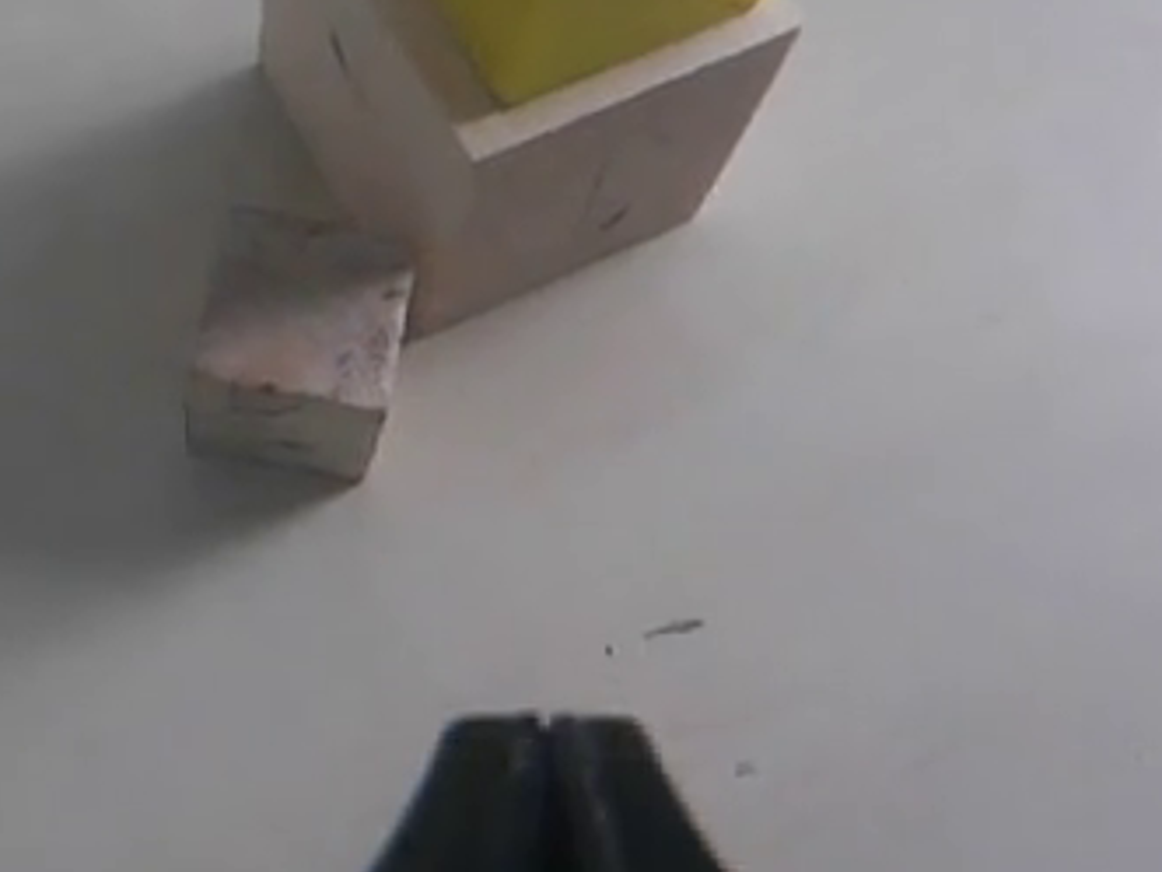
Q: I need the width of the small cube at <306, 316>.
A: 1.5 inches.
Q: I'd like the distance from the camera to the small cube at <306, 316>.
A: 13.4 inches.
